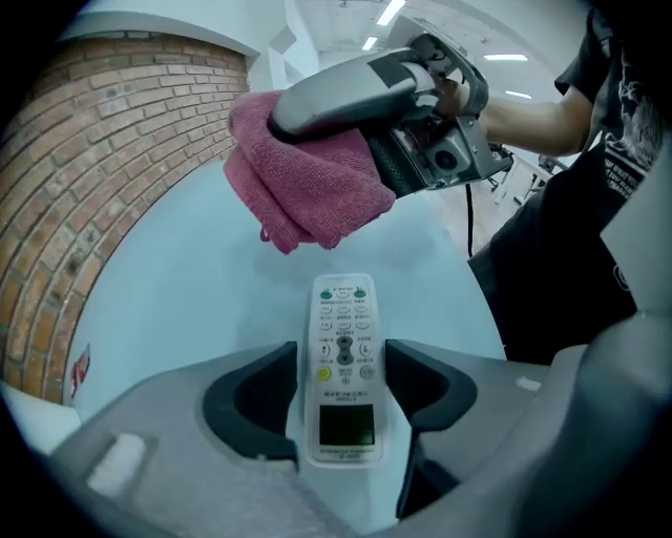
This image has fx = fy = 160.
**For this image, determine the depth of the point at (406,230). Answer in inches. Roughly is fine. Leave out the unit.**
7

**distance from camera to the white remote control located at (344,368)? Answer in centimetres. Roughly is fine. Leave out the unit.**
7

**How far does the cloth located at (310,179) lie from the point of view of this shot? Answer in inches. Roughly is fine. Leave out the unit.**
3

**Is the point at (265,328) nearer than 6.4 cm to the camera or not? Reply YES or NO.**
NO

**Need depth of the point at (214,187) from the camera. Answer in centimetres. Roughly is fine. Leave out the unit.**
32

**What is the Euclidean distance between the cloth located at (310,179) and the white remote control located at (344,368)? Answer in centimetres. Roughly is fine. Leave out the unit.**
10

